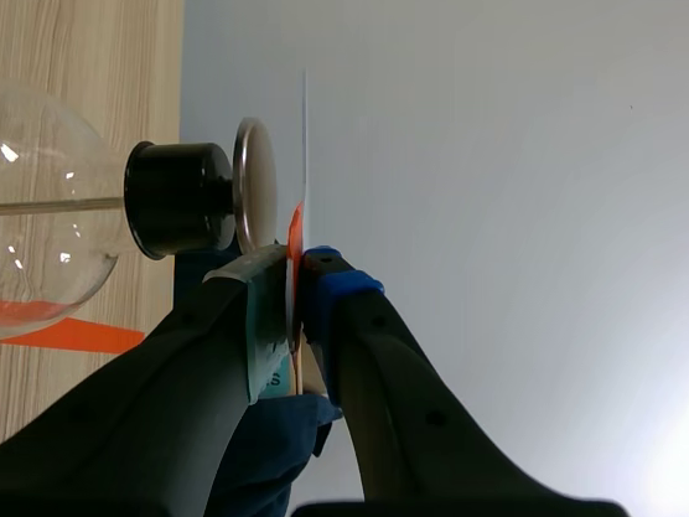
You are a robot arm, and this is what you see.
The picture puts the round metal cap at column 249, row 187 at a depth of one hundred forty-four millimetres.
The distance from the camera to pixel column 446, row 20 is six hundred sixty millimetres.
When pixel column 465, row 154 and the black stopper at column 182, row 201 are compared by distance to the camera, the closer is the black stopper at column 182, row 201.
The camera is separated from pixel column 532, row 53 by six hundred seventy-nine millimetres.
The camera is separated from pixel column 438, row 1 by six hundred fifty-one millimetres.
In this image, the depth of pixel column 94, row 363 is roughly three hundred twenty-nine millimetres.
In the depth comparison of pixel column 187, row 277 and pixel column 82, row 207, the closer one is pixel column 82, row 207.
